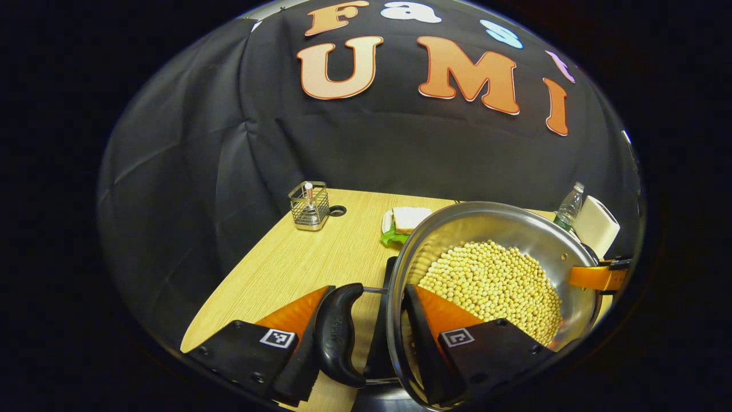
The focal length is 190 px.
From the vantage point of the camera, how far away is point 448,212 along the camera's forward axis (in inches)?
6.52

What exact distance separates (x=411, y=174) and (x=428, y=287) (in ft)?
1.606

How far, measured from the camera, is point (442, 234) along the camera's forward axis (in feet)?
0.565

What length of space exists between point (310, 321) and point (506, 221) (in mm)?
233

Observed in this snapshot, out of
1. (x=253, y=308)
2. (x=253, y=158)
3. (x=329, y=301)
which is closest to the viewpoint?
(x=329, y=301)

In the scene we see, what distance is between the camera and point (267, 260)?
322 mm

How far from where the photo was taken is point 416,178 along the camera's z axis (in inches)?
23.16

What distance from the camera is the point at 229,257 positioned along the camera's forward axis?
21.70 inches

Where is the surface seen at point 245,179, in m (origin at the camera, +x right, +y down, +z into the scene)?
(-0.466, -0.123, 0.586)

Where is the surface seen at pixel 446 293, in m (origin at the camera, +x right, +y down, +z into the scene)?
(0.079, 0.095, 0.145)

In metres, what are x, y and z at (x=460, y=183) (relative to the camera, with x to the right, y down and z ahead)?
(0.324, -0.093, 0.557)

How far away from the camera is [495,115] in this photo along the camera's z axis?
0.375 meters

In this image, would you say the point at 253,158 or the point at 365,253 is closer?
the point at 365,253

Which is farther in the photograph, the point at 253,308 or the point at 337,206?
the point at 337,206

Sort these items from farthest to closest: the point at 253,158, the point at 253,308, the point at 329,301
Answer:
the point at 253,158, the point at 253,308, the point at 329,301

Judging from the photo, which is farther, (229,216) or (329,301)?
(229,216)

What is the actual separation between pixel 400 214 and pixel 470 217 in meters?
0.253

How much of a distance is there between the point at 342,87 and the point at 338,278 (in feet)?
1.910

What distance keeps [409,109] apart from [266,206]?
692mm

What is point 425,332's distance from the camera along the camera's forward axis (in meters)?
0.068

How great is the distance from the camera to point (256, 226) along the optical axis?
668 millimetres

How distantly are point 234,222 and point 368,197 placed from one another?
0.531 metres

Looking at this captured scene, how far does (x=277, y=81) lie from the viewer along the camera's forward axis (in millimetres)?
444
